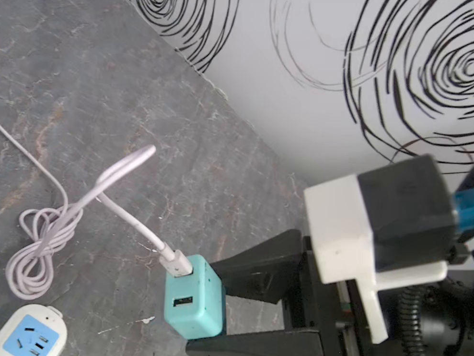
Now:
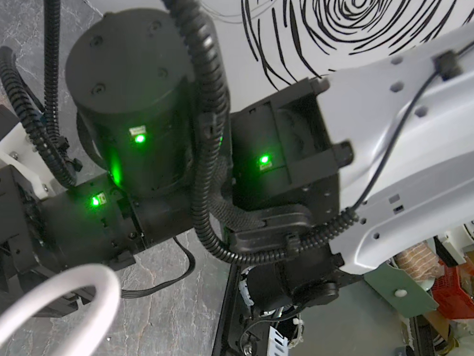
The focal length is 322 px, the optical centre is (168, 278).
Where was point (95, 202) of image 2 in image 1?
moved
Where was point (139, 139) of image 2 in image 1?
moved
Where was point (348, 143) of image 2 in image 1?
moved
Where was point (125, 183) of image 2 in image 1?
moved
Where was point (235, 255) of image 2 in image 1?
moved
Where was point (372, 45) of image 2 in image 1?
out of view
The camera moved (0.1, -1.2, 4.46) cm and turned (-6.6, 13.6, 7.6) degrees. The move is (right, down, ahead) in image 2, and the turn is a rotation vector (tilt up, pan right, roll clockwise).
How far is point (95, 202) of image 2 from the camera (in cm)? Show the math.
In image 1: it moved, so can't triangulate
Depth by eye ≈ 19.6 cm
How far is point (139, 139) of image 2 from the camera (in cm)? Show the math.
In image 1: it moved, so can't triangulate
Depth by eye ≈ 13.7 cm
